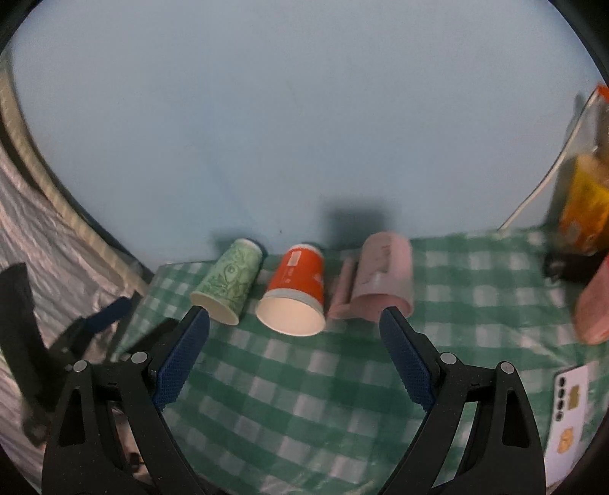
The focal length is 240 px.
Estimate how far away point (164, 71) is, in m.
0.202
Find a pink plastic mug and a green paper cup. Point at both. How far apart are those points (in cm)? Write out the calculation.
Pink plastic mug: pixel (381, 284), depth ≈ 23.0 cm
Green paper cup: pixel (223, 291), depth ≈ 32.2 cm
Gap in the image plane ≈ 19.5 cm
Depth gap = 32.2 − 23.0 = 9.2 cm
Distance = √(gap in the image plane² + depth gap²) = √(19.5² + 9.2²) = 21.6 cm
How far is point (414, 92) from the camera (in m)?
0.181
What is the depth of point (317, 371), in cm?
26.1
